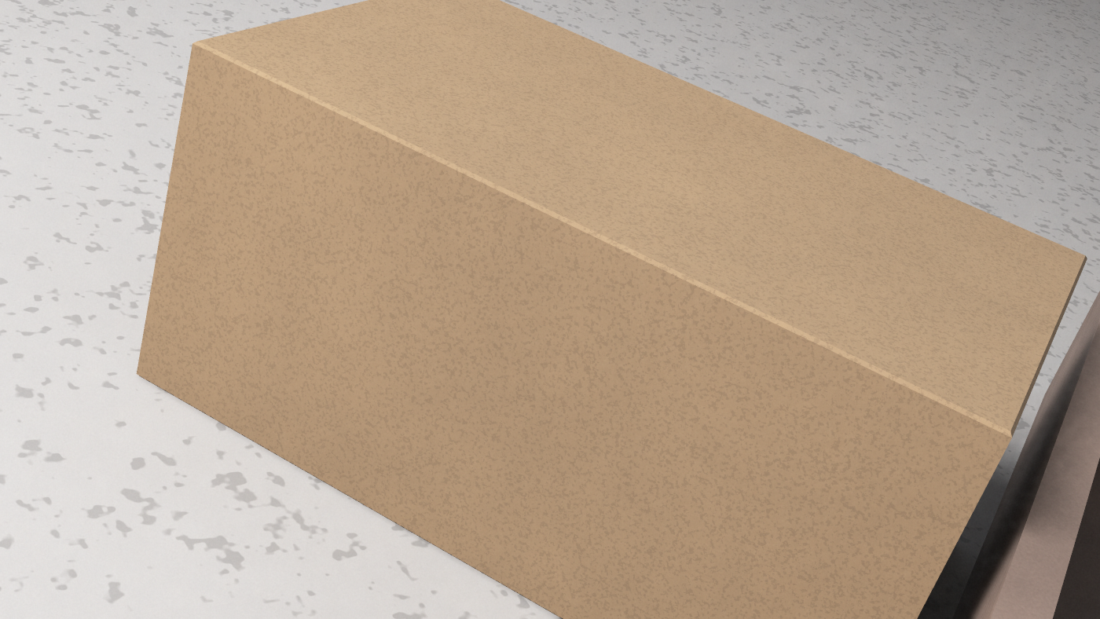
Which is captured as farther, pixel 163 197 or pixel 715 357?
pixel 163 197

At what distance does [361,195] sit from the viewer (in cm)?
33.2

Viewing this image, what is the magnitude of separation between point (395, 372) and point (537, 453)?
0.04 m

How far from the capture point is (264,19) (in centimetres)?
65.3

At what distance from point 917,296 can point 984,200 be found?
415 millimetres

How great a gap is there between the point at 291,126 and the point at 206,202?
1.39 inches

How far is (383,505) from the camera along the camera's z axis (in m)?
0.36

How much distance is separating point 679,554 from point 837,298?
6.8 centimetres

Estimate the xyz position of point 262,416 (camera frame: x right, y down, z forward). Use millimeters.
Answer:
(-75, 28, 368)

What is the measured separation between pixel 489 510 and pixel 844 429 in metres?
0.09

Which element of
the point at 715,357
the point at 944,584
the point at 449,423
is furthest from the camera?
the point at 944,584

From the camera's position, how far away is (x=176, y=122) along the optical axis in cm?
53.1

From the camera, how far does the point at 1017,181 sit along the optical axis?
0.76m

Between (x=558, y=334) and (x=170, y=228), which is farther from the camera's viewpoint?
(x=170, y=228)

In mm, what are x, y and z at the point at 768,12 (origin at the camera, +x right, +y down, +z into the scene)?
(143, -195, 930)

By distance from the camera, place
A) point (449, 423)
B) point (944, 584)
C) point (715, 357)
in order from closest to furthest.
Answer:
point (715, 357) → point (449, 423) → point (944, 584)

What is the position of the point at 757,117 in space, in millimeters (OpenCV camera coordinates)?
(60, -55, 410)

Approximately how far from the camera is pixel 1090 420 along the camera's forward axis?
35.0cm

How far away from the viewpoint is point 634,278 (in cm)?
30.7

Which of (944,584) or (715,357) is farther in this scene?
(944,584)

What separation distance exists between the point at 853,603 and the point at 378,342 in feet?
0.41

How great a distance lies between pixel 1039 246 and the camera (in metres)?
0.38

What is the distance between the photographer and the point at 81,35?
576 millimetres
